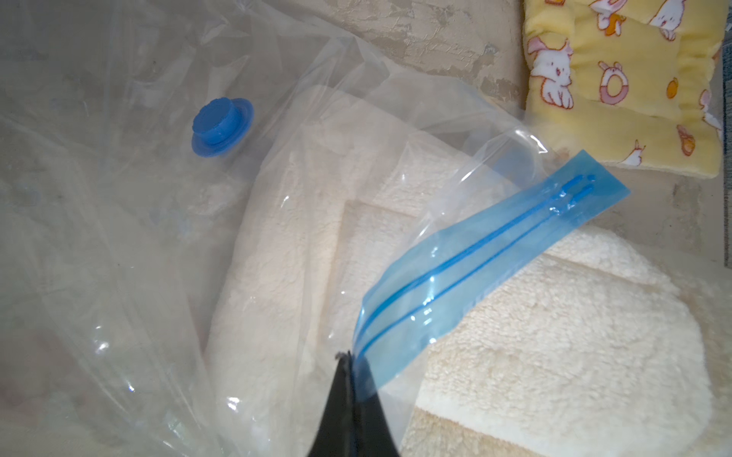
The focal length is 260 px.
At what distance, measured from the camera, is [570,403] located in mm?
119

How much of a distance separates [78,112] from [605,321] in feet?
1.233

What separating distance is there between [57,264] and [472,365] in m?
0.303

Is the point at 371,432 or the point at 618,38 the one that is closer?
the point at 371,432

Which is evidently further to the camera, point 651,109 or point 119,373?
point 651,109

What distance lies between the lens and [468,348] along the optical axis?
0.425 ft

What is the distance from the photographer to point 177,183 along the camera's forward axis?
221 millimetres

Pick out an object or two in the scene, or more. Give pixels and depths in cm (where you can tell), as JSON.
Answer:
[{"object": "bag", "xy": [119, 237], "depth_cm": 21.0}, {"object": "valve cap", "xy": [222, 126], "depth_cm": 20.3}, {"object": "blue strip", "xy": [475, 254]}]

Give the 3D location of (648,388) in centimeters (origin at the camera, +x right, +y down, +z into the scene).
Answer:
(13.3, 7.1, 11.7)

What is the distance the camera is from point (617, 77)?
32.2 centimetres

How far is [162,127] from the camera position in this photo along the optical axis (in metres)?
0.219

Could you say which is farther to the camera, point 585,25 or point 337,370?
point 585,25

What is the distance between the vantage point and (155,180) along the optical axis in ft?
0.712

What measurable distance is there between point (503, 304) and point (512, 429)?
0.055 meters

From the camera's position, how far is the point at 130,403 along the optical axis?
0.689 ft

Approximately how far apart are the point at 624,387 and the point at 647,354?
1.8 centimetres

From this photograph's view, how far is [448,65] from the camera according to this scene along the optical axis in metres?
0.295

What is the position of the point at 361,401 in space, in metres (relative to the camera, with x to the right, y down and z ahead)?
(0.001, 0.047, 0.072)
